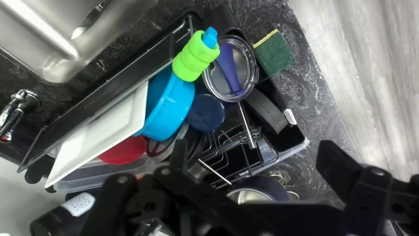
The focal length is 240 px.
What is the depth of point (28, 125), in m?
0.56
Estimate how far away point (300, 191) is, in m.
0.87
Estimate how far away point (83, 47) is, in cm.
58.6
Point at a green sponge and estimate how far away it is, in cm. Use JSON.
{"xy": [277, 54], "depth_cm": 49.0}
